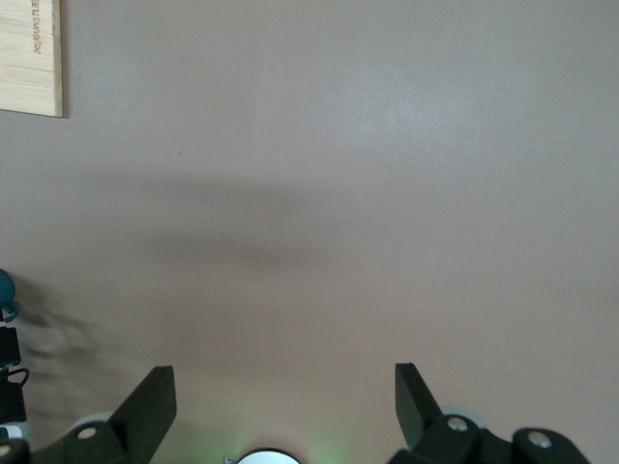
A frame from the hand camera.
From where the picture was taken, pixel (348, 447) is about 67.5 cm away.
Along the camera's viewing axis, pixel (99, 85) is 55.3 cm out.
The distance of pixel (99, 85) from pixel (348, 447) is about 73.0 cm.
